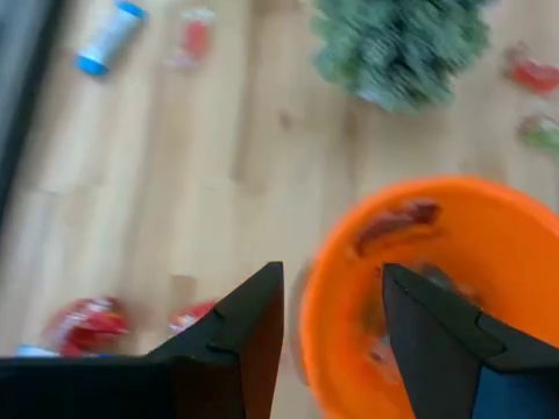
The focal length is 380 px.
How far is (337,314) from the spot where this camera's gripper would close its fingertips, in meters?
0.147

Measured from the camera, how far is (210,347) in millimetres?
61

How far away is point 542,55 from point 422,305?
0.413m

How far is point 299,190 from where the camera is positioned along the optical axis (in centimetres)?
36.3

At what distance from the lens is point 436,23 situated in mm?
254

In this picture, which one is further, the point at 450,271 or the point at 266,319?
the point at 450,271

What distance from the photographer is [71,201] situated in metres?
0.394

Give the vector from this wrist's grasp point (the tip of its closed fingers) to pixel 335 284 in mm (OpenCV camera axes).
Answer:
(19, 27, 127)

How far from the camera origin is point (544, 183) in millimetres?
332

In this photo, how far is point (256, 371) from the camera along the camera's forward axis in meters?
0.069

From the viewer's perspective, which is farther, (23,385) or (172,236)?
(172,236)

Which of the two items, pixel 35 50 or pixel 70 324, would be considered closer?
pixel 70 324

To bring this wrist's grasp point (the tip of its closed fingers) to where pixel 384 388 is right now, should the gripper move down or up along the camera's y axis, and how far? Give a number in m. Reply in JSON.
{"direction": "down", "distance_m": 0.113}

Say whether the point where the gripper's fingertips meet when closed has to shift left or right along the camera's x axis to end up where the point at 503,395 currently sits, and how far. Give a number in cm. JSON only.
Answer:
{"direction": "right", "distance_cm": 1.6}

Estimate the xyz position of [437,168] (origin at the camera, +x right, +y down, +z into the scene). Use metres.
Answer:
(0.150, -0.039, 0.350)

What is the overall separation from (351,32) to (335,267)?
172 millimetres

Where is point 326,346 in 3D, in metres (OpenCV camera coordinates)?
(0.027, 0.078, 0.212)

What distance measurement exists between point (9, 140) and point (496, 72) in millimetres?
508

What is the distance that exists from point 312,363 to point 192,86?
32.4cm

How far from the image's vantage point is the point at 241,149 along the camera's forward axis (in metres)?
0.383

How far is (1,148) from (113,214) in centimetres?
14.5

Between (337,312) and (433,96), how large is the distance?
7.04 inches

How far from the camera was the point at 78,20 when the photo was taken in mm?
458

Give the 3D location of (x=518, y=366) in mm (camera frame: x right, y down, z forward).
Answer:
(34, 23, 52)

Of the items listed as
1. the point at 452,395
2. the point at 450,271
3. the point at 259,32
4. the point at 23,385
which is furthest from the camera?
the point at 259,32

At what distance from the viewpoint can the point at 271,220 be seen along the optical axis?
0.359 m

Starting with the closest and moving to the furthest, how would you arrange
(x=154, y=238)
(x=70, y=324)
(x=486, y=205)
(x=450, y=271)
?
1. (x=486, y=205)
2. (x=450, y=271)
3. (x=70, y=324)
4. (x=154, y=238)
